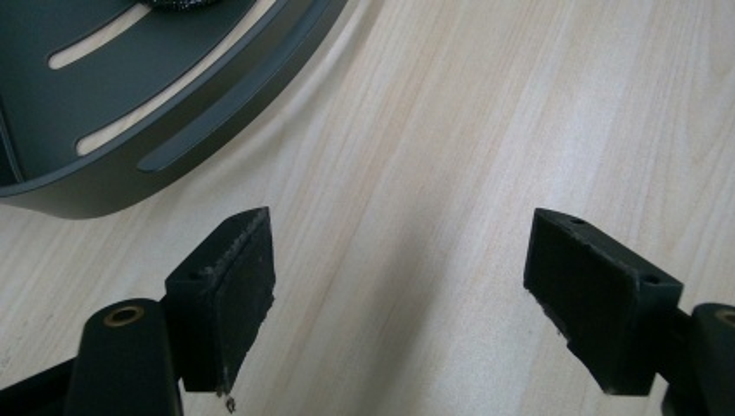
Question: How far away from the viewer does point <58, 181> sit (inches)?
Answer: From the lens, point <58, 181> is about 4.3 in away.

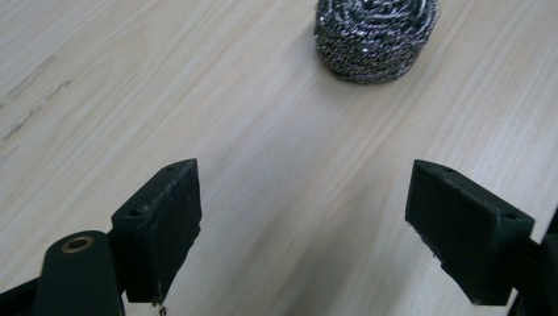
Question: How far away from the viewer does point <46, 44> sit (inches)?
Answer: From the lens, point <46, 44> is about 7.8 in away.

